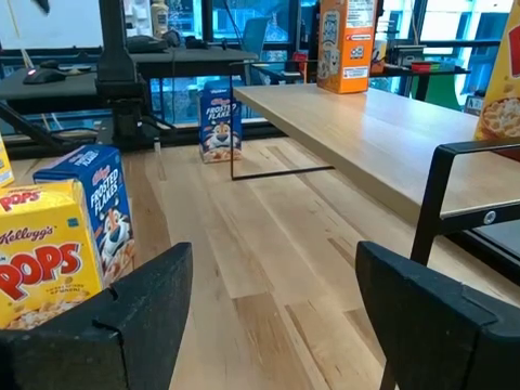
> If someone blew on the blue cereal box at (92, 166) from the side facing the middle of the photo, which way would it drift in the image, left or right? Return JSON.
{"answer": "left"}
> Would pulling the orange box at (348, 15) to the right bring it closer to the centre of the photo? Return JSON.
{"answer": "no"}
